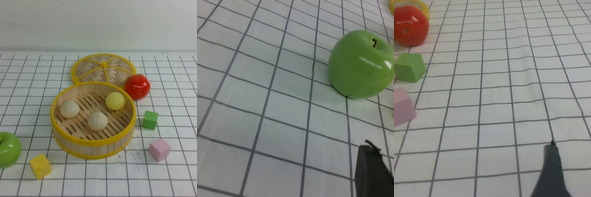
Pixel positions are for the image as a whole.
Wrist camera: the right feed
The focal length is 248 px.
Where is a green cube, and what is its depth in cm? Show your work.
Position in the image: (408, 67)
Opposite edges: (403, 52), (415, 82)
Size in pixels = √((415 − 403)² + (82 − 52)²) = 32 px
Real size ≈ 5.5 cm
Distance = focal length × real size ÷ size in pixels = 248 × 5.5 ÷ 32 = 42.6 cm
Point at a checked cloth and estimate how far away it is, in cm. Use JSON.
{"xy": [550, 68], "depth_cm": 44.0}
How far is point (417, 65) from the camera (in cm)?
41.7
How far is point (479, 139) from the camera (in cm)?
32.8
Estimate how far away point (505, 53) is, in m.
0.48
